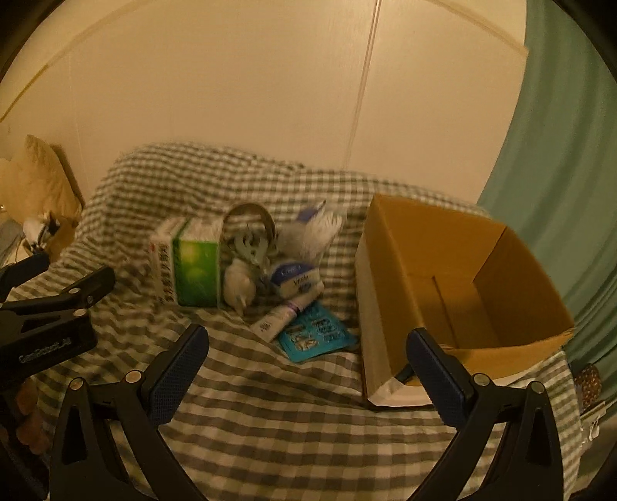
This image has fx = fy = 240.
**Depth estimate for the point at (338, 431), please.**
~0.131 m

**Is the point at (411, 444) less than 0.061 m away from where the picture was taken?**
no

